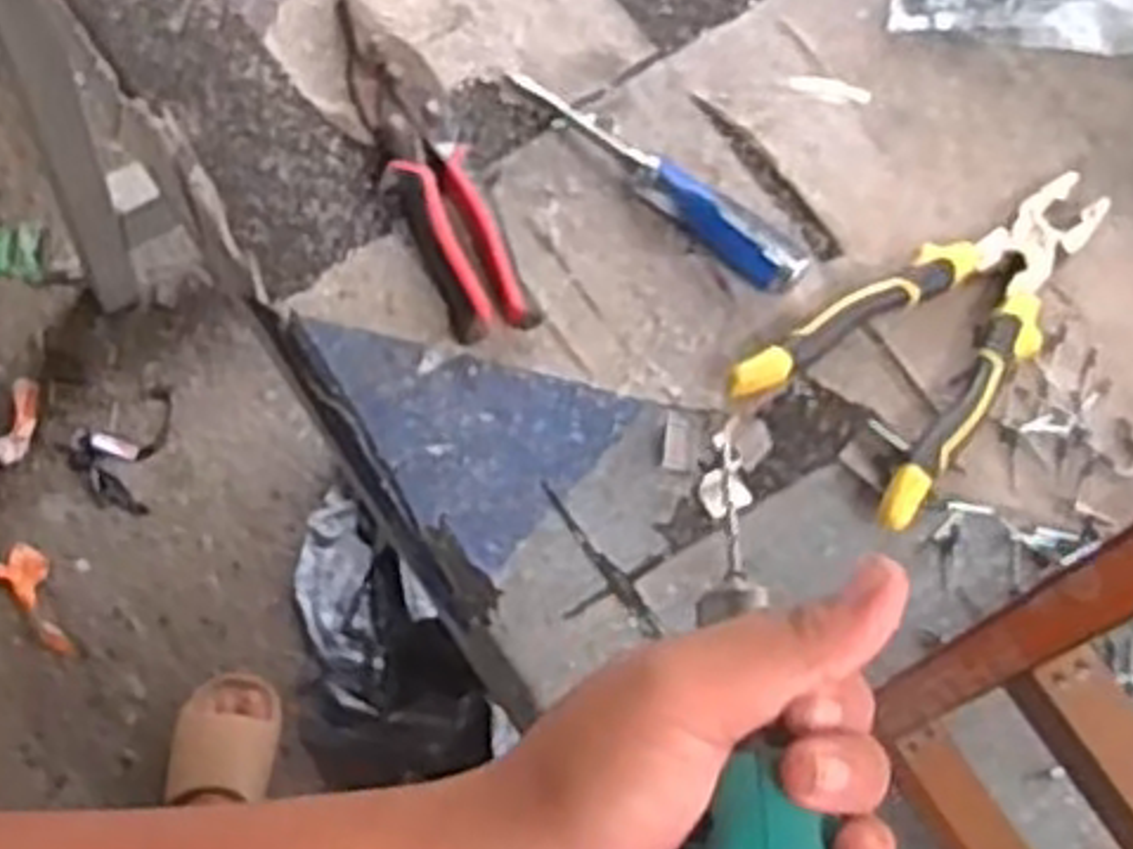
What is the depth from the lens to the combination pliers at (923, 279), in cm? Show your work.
Edge pixels: (1109, 200), (877, 520)
Real span parallel to the image plane ≈ 21.0 cm
Apparent span = √((1109 − 877)² + (520 − 200)²) = 395 px
Focal length ≈ 1390 px
Depth = focal length × real span / apparent span = 1390 × 21.0 / 395 = 73.9 cm
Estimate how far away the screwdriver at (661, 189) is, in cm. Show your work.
Edge pixels: (519, 73), (787, 291)
Real span parallel to the image plane ≈ 18.7 cm
Apparent span = √((787 − 519)² + (291 − 73)²) = 345 px
Depth = focal length × real span / apparent span = 1390 × 18.7 / 345 = 75.3 cm
